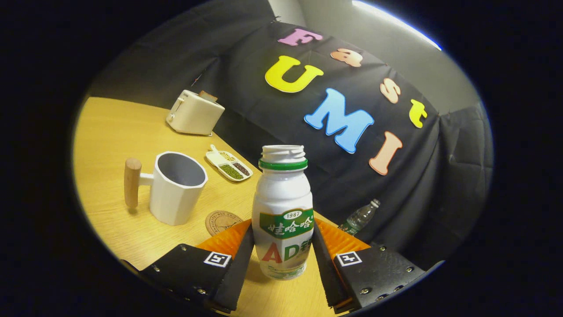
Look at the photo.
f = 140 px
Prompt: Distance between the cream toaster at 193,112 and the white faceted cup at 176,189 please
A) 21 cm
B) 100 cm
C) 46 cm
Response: C

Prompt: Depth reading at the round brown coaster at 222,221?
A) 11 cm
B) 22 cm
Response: B

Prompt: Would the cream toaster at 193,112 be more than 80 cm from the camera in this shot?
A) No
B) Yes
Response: A

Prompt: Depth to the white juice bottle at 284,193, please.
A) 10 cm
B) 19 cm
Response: A

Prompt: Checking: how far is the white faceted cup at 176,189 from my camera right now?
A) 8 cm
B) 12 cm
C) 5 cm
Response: B

